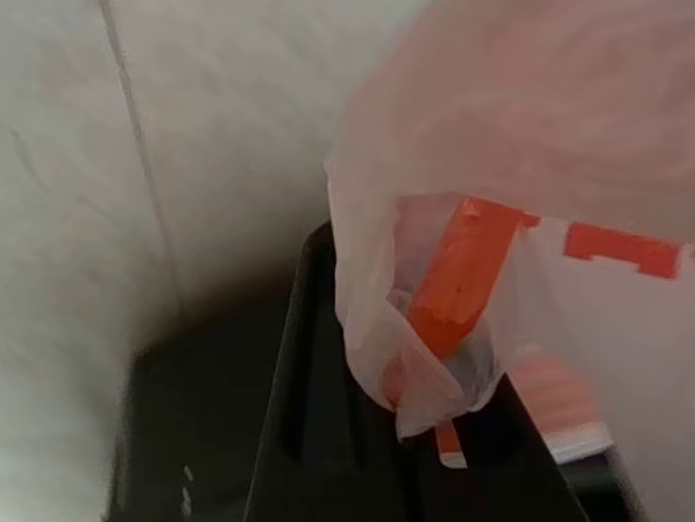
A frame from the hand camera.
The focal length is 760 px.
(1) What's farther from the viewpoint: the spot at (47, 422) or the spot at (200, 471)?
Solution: I'd go with the spot at (47, 422).
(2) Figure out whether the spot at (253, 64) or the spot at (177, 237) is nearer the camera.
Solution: That's the spot at (253, 64).
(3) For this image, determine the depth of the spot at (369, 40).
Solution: It's about 15.1 inches away.
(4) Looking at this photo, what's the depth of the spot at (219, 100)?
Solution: Approximately 15.6 inches.
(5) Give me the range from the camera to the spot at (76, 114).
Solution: About 15.4 inches from the camera.
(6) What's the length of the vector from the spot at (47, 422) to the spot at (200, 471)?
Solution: Around 12.1 inches.
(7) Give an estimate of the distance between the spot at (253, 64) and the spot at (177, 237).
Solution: Somewhere around 5.2 inches.
